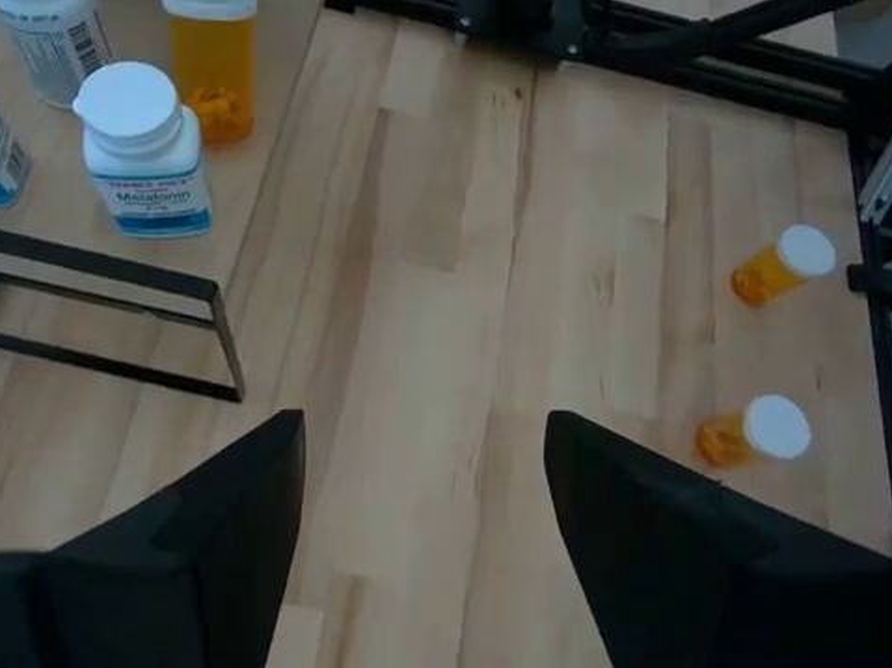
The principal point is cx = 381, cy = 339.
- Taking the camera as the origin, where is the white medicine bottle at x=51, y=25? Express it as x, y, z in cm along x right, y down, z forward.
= (-16.1, -15.4, 29.2)
